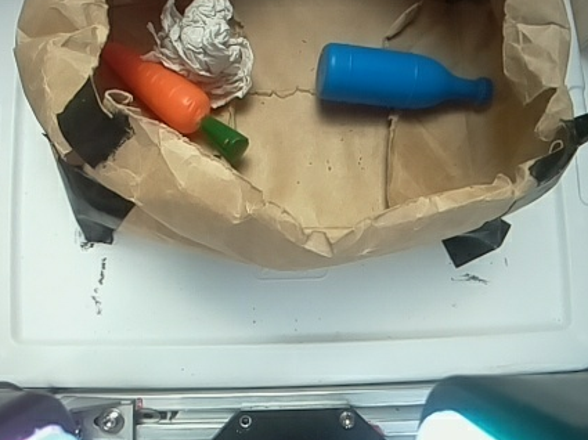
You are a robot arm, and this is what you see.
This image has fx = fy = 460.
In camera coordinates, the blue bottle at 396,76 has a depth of 268 millimetres.
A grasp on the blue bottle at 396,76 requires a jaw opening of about 33 millimetres.
